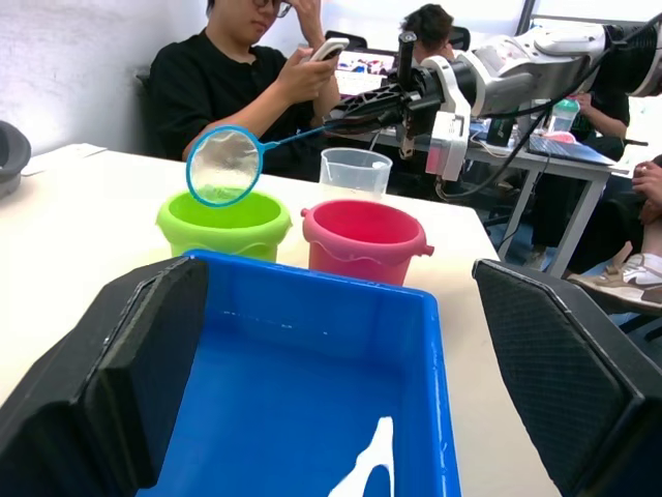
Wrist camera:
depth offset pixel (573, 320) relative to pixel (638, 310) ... -92.2 centimetres.
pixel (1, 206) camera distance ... 49.2 centimetres.
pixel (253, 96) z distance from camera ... 93.7 centimetres.
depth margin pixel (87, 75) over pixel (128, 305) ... 67.8 centimetres.
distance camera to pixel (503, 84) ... 33.1 centimetres.
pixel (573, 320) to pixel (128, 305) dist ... 6.9 centimetres.
